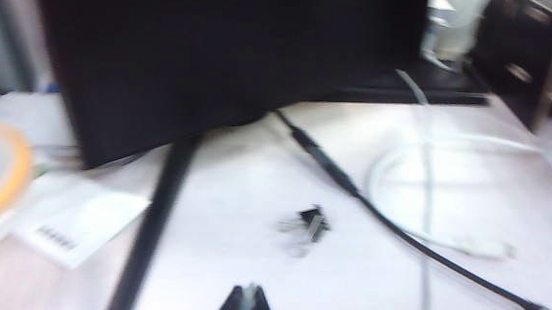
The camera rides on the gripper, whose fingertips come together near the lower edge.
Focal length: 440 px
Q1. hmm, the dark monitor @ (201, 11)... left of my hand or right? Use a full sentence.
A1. The lateral correction needed for the dark monitor @ (201, 11) is to the left.

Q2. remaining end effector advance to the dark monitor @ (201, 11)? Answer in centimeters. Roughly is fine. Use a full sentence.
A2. Ignoring sideways offset, the dark monitor @ (201, 11) is ahead of the fingertips along the gripper's axis by 24 cm.

